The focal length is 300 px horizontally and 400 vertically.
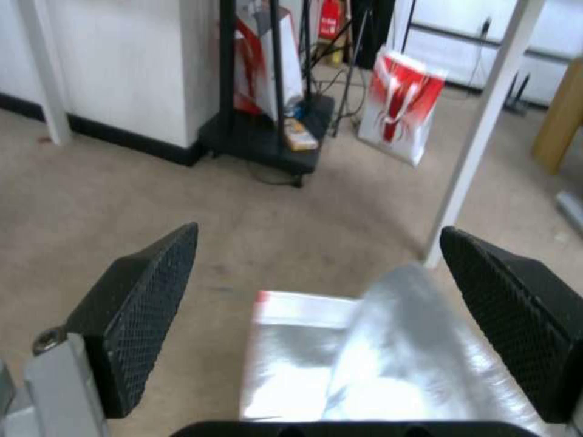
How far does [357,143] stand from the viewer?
1.356m

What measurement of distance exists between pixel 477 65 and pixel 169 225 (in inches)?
105.53

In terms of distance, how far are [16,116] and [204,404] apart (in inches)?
44.32

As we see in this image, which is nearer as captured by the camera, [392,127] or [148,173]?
[148,173]

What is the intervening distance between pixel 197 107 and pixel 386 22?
6.694ft

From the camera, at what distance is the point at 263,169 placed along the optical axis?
1.061m

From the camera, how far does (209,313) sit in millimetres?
617

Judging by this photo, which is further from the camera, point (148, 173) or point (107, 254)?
point (148, 173)

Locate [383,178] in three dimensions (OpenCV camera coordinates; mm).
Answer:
(359, -125, 1161)

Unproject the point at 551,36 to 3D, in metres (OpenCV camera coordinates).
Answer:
(2.017, -1.080, 2.265)

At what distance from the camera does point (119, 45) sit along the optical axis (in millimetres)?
875

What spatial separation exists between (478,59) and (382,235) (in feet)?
7.303

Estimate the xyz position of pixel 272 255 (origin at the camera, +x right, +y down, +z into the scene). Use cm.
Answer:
(-5.3, 6.7, 76.7)

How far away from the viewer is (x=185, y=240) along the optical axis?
10.5 centimetres

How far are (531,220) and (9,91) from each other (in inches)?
76.95

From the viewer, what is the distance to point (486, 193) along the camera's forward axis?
121.6 cm

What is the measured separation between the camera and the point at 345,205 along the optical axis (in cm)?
98.7

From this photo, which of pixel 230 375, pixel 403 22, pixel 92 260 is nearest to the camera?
pixel 230 375

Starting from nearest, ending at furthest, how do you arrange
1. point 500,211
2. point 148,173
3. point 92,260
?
1. point 92,260
2. point 148,173
3. point 500,211

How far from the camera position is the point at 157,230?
758 millimetres

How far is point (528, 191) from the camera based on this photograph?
4.230 feet

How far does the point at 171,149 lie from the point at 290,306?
0.853 meters

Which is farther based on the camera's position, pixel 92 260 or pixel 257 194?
pixel 257 194
